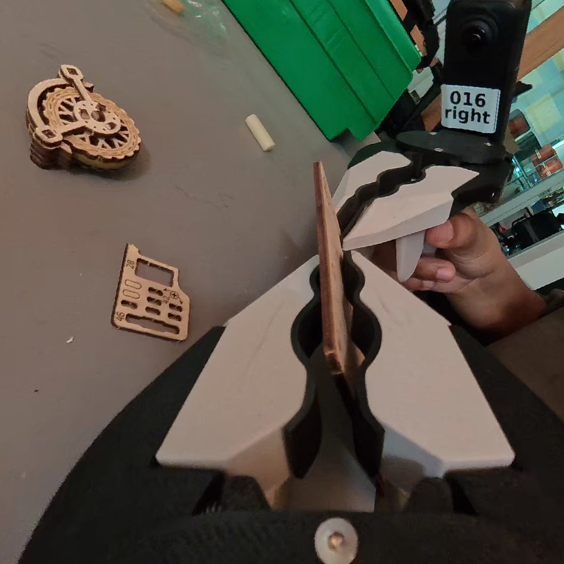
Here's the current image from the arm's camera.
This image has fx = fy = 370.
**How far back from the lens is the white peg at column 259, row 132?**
277mm

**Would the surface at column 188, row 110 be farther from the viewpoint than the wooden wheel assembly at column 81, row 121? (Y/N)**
Y

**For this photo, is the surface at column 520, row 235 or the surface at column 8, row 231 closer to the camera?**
the surface at column 8, row 231

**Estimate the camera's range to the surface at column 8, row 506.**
108mm

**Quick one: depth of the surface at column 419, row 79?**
4013mm

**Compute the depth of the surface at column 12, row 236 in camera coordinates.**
141mm

